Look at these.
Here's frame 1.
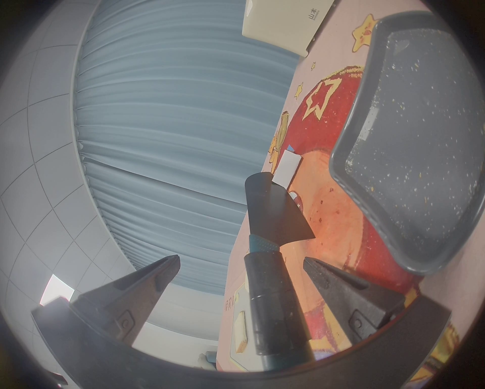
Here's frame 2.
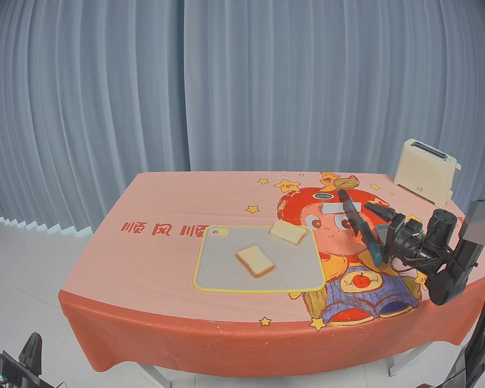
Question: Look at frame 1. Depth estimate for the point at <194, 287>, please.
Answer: Around 2.65 m.

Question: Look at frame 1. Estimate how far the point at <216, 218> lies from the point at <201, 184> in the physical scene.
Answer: Around 0.38 m.

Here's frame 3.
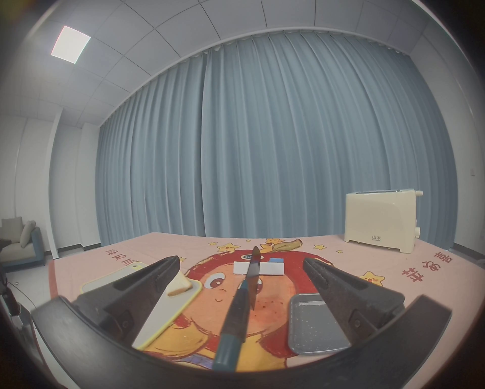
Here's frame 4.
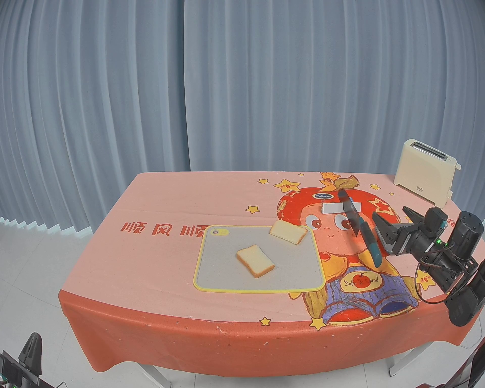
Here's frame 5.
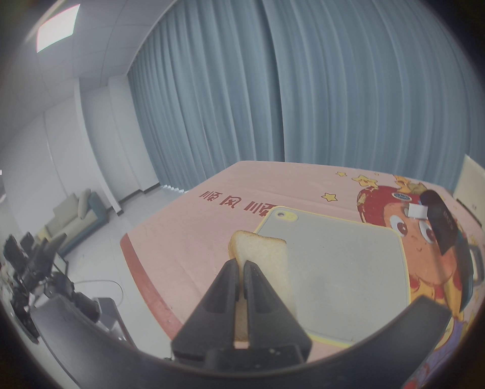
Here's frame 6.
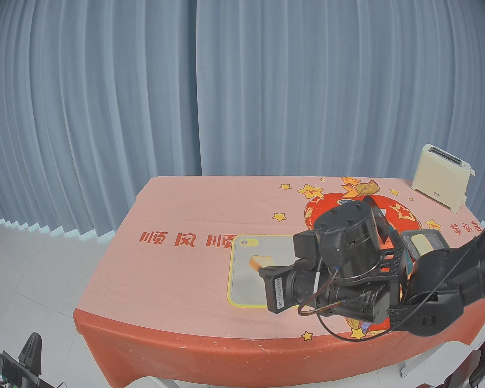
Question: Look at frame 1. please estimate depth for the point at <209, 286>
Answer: Around 2.43 m.

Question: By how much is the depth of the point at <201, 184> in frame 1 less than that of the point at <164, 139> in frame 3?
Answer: 0.23 m.

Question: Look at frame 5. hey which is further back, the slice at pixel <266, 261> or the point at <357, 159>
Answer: The point at <357, 159>.

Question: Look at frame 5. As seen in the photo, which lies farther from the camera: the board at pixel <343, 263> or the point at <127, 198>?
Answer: The point at <127, 198>.

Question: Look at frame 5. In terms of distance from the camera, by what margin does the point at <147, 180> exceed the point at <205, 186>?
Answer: Around 2.31 m.

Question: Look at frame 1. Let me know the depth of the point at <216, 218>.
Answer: Around 1.26 m.

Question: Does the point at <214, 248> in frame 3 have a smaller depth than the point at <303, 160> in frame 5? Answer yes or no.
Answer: Yes.

